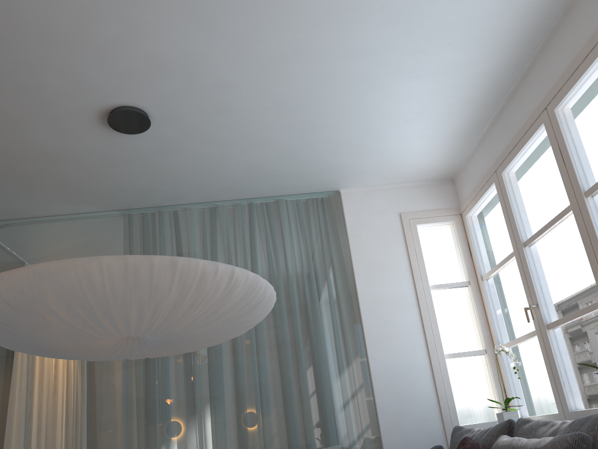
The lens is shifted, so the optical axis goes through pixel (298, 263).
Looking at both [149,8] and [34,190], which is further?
[34,190]

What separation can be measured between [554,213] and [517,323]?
5888 mm

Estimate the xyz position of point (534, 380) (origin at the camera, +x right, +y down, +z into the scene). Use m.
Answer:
(11.95, 5.95, 26.20)

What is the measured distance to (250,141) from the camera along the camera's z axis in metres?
3.38

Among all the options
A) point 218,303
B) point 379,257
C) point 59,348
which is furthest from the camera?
point 379,257

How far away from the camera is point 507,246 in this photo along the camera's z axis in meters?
27.4

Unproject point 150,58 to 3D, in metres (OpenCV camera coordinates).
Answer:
(-0.74, -1.02, 2.58)

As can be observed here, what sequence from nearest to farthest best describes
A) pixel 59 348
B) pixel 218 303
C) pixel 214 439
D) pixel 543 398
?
1. pixel 218 303
2. pixel 59 348
3. pixel 214 439
4. pixel 543 398

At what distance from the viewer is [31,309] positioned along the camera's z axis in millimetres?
2016

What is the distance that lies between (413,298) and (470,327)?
2839 centimetres

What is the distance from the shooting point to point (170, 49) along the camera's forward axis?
254 centimetres

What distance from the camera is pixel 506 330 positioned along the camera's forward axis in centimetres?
3499

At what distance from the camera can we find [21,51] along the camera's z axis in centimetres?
244

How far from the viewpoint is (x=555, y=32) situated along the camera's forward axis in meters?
2.72

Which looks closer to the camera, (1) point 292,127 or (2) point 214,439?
(1) point 292,127

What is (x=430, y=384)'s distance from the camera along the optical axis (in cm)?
370

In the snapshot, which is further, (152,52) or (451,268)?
(451,268)

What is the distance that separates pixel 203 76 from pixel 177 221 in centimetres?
151

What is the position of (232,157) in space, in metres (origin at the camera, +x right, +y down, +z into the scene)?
(-0.46, -0.72, 3.54)

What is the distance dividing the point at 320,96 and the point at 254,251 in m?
1.38

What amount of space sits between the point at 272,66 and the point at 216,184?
1297mm

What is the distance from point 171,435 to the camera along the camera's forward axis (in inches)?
138

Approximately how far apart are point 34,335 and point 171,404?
1.54 meters
